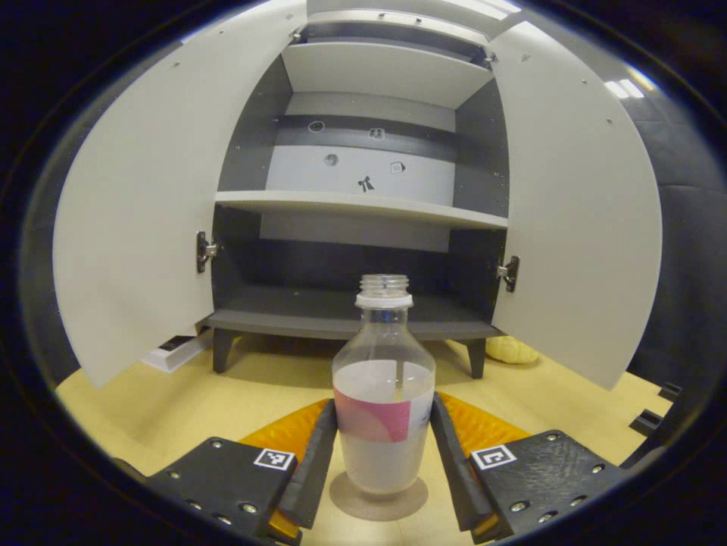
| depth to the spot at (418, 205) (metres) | 0.31 |
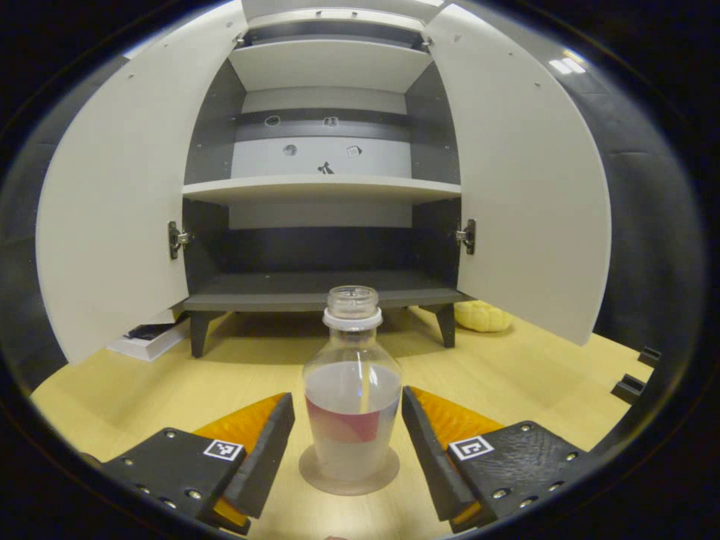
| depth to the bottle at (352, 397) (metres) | 0.09 |
